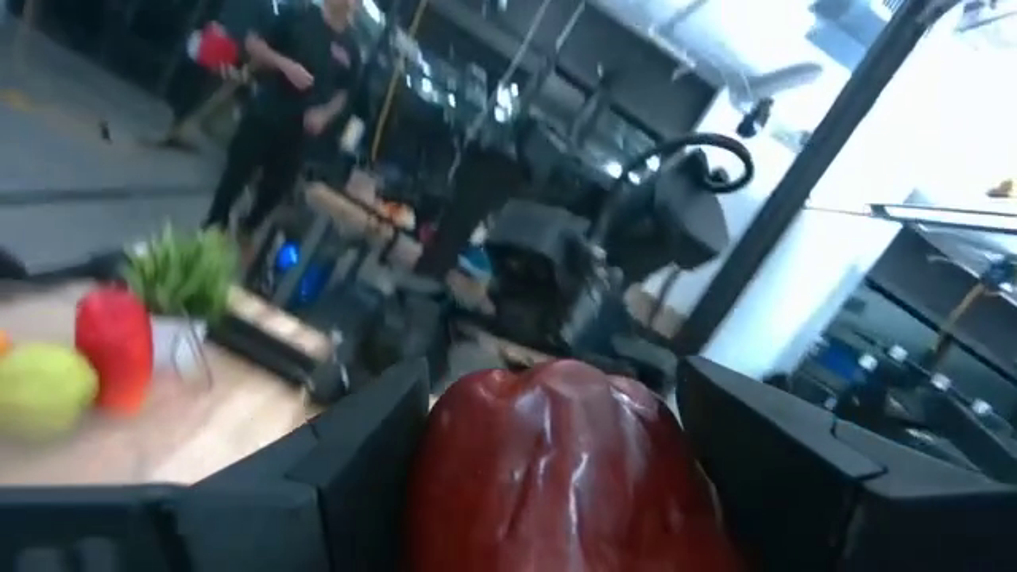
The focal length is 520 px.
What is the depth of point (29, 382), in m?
0.395
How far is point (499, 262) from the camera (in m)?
0.309
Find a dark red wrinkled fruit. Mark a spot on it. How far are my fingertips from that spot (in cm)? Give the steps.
Where the fingertips would meet: at (559, 381), depth ≈ 11.0 cm
Dark red wrinkled fruit: at (560, 486), depth ≈ 7.5 cm
Forward = object depth - fingertip depth = 7.5 - 11.0 = -3.5 cm
Right of the fingertips ≈ -0.3 cm
Down from the fingertips ≈ 0.9 cm
Straight-line distance = √(forward² + right² + down²) = √((-3.5)² + (-0.3)² + 0.9²) = 3.6 cm
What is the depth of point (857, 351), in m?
4.336
